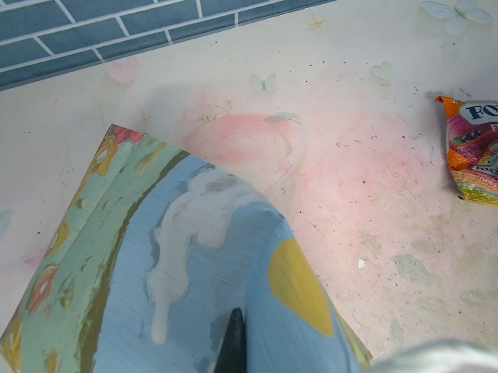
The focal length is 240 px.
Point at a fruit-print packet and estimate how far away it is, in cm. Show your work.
Position in the image: (486, 124)
Opposite edges: (477, 202), (486, 101)
Size in pixels = sqrt((486 - 477)^2 + (202 - 101)^2) = 101 px
Real size: about 14.3 cm
Distance = focal length * real size / size in pixels = 240 * 14.3 / 101 = 34.0 cm
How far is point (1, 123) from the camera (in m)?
0.372
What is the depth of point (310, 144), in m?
0.358
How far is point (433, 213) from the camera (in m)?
0.331
